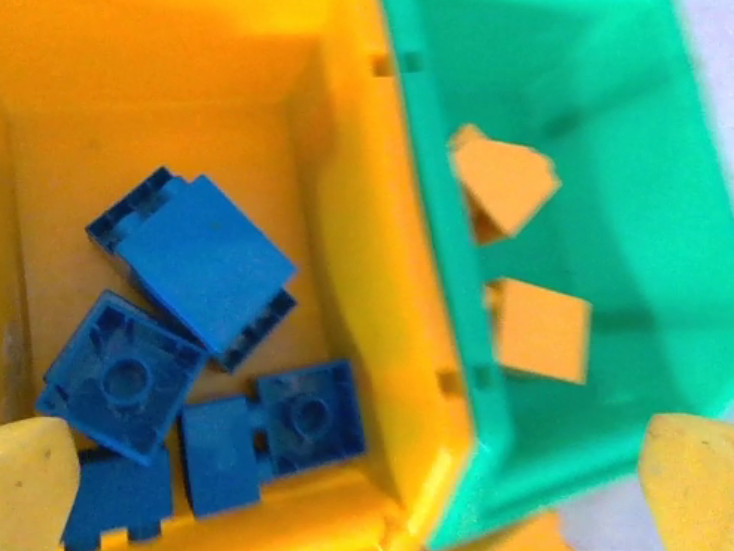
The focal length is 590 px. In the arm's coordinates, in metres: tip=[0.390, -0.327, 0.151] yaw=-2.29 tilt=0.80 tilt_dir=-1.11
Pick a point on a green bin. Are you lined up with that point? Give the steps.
Green bin: at (629, 137)
Where the gripper would land if lowered vertically: (246, 421)
Offset right in the image ≈ 0.144 m
Offset up in the image ≈ 0.103 m
Image right, in the arm's axes = (cos(yaw), sin(yaw)) = (cos(-2.29), sin(-2.29)) = (-0.659, -0.752)
Image up, in the arm's axes = (-sin(yaw), cos(yaw)) = (0.752, -0.659)
Move = offset right × image right + offset up × image up = 0.144 × (-0.659, -0.752) + 0.103 × (0.752, -0.659) = (-0.017, -0.176) m
Target = tip + move = (0.390, -0.327) + (-0.017, -0.176) = (0.373, -0.503) m
Length of the move = √((-0.017)² + (-0.176)²) = 0.177 m
Lined up (within 0.02 m)? 0.177 ≥ 0.02, so no
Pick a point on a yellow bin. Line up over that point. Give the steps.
Yellow bin: at (346, 240)
Where the gripper would land if lowered vertically: (246, 421)
Offset right in the image ≈ 0.029 m
Offset up in the image ≈ 0.056 m
Image right, in the arm's axes = (cos(yaw), sin(yaw)) = (cos(-2.29), sin(-2.29)) = (-0.659, -0.752)
Image up, in the arm's axes = (-sin(yaw), cos(yaw)) = (0.752, -0.659)
Move = offset right × image right + offset up × image up = 0.029 × (-0.659, -0.752) + 0.056 × (0.752, -0.659) = (0.023, -0.059) m
Target = tip + move = (0.390, -0.327) + (0.023, -0.059) = (0.413, -0.386) m
Length of the move = √(0.023² + (-0.059)²) = 0.063 m
Lined up before the move (within 0.02 m)? 0.063 ≥ 0.02, so no
